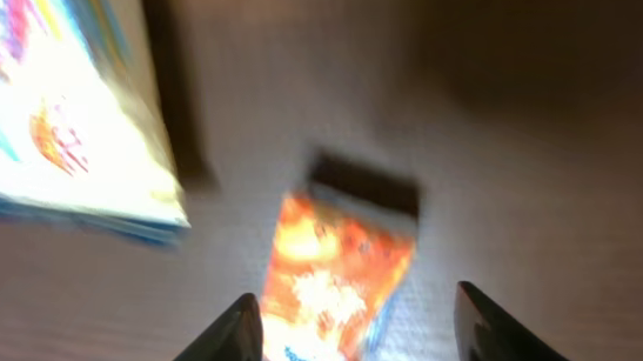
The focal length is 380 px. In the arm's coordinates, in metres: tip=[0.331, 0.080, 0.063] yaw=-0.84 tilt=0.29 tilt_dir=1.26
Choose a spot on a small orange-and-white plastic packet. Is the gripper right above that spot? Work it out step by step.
Small orange-and-white plastic packet: at (342, 259)
Spot straight below the gripper: (366, 258)
Gap right in the picture ≈ -0.009 m
Gap up in the picture ≈ -0.001 m
Picture right, in the arm's axes = (cos(yaw), sin(yaw)) = (cos(-0.84), sin(-0.84)) = (0.667, -0.745)
Picture up, in the arm's axes = (-sin(yaw), cos(yaw)) = (0.745, 0.667)
Move = gap right × picture right + gap up × picture up = -0.009 × (0.667, -0.745) + (-0.001) × (0.745, 0.667) = (-0.007, 0.006) m
Target = tip + move = (0.331, 0.080) + (-0.007, 0.006) = (0.324, 0.086) m
Distance to move = √((-0.007)² + 0.006²) = 0.009 m
Lined up (within 0.02 m)? 0.009 < 0.02, so yes
